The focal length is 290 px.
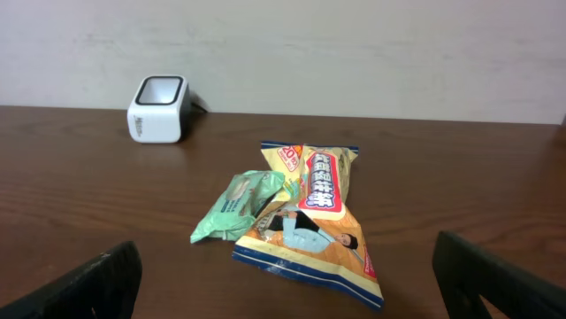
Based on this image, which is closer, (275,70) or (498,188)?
(498,188)

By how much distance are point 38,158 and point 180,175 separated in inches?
9.85

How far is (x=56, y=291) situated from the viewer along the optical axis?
0.211ft

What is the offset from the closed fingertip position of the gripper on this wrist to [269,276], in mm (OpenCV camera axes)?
(-11, 80, 183)

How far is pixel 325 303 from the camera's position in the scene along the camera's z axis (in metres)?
0.256

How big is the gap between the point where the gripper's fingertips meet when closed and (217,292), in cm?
19.9

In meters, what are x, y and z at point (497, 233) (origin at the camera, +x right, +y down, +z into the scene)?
(0.251, 0.087, 0.329)

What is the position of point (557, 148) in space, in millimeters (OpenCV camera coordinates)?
(491, -17, 503)

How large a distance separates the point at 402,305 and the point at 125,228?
0.303 m

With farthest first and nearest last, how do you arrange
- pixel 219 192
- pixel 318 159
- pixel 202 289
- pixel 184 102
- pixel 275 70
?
pixel 275 70 → pixel 184 102 → pixel 219 192 → pixel 318 159 → pixel 202 289

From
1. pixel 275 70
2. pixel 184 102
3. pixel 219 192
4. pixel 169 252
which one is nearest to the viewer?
pixel 169 252

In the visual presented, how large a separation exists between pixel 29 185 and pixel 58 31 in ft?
1.094

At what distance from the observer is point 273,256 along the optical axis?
0.860 ft

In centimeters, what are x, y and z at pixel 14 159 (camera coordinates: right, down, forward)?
(-42.4, 0.3, 45.4)

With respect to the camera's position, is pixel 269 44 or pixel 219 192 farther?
pixel 269 44

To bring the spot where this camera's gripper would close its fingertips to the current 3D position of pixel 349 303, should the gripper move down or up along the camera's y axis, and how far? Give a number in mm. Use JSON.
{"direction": "down", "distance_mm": 95}

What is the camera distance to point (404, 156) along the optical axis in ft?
1.553

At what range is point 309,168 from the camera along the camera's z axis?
33.7 cm

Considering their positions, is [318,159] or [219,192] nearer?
[318,159]

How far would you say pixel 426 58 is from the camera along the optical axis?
53.9 cm

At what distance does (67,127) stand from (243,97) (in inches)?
13.71

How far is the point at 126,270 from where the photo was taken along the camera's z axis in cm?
8.4

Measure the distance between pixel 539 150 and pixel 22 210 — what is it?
0.790 m

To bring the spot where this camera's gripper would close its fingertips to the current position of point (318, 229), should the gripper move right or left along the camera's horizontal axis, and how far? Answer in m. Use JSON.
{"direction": "right", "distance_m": 0.036}

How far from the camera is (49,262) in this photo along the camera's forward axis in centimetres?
28.9

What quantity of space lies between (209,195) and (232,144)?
139 mm

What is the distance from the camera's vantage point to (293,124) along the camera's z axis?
0.573 metres
